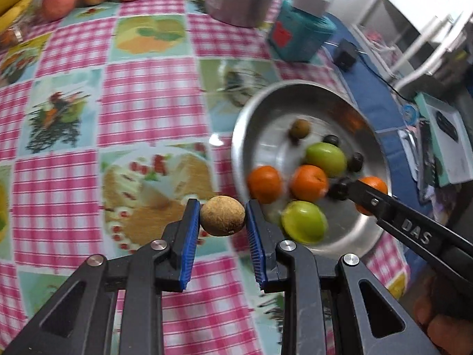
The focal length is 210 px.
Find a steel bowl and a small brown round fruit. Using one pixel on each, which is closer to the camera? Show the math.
Steel bowl: pixel (369, 127), depth ~ 25.3 cm
Small brown round fruit: pixel (223, 216), depth ~ 10.1 cm
Comparison: 10.1 < 25.3
Closer: small brown round fruit
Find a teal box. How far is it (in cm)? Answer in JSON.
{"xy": [301, 35], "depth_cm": 26.1}
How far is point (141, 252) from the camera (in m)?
0.066
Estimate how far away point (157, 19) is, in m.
0.294
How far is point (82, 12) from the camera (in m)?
0.280
